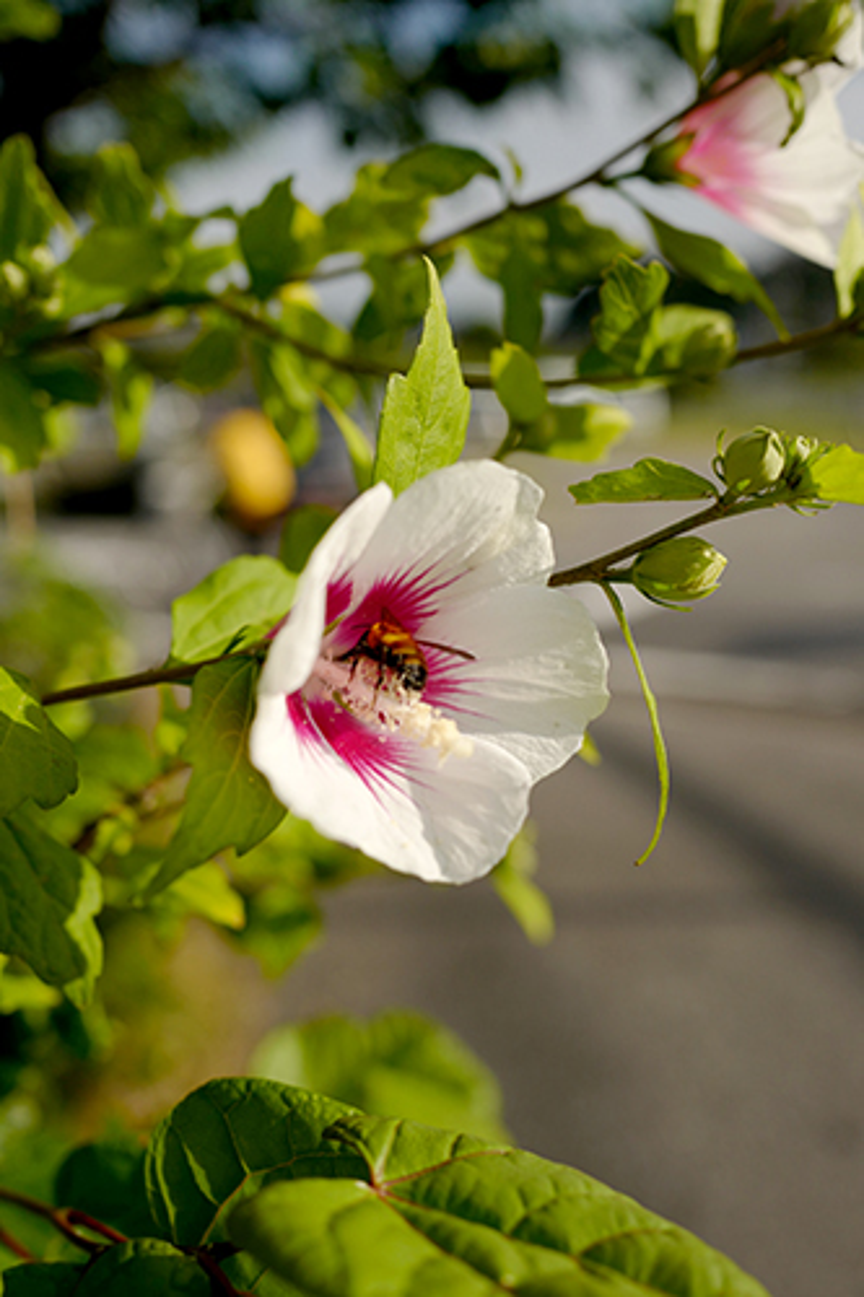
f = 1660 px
Prompt: Sanity check: how long is the flower petal at (393, 792) really? In meters, please. Number only.
Response: 0.054

Prompt: For a two-finger grasp, how wide is the white hibiscus flower at (426, 675)? In meters, please. Number only.
Response: 0.081

